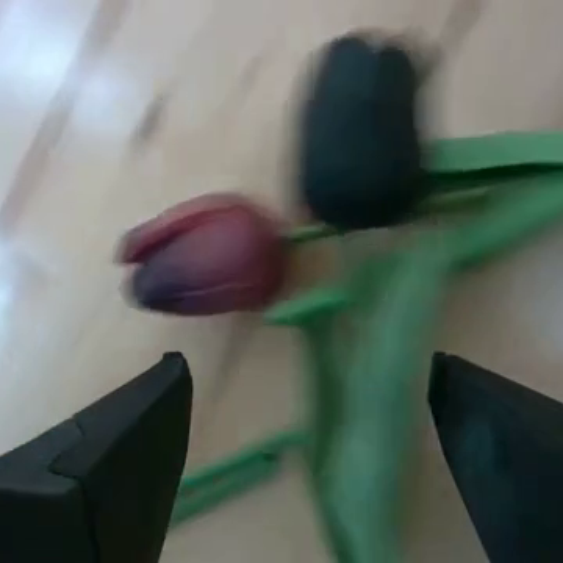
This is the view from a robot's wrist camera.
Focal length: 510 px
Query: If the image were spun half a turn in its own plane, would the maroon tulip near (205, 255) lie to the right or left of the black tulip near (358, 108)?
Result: Right.
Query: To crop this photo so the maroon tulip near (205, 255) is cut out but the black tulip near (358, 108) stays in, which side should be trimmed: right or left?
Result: Left.
